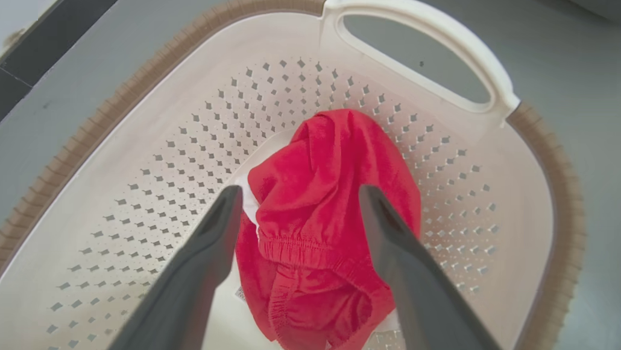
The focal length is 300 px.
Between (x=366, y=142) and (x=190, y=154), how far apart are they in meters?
0.13

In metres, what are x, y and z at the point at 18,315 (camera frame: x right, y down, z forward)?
(-0.153, 0.075, 0.150)

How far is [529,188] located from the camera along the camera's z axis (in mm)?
143

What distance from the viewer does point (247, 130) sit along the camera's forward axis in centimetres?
24.7

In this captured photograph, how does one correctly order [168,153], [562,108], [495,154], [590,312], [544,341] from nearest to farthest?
[544,341]
[495,154]
[168,153]
[590,312]
[562,108]

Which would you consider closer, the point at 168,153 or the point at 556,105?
the point at 168,153

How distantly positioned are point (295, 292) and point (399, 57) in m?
0.26

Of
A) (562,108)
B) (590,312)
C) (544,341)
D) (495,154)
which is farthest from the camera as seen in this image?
(562,108)

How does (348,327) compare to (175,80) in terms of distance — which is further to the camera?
(348,327)

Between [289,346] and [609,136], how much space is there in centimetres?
36.8

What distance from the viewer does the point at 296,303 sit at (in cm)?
21.1

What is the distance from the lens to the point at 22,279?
14.6 centimetres

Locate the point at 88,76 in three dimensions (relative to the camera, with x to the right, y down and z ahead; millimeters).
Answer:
(-251, -111, 318)

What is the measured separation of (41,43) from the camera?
296 millimetres

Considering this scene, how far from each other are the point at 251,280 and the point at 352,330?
0.270 feet

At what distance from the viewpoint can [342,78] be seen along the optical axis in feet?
0.63

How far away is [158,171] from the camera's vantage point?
0.20 m

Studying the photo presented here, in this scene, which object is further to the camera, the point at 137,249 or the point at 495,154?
the point at 137,249

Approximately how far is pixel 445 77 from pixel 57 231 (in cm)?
34.3

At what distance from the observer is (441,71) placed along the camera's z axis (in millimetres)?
307

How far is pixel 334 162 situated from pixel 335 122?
0.03 m

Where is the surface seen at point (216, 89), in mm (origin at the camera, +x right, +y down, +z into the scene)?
(-61, -56, 189)

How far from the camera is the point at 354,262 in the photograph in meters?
0.19
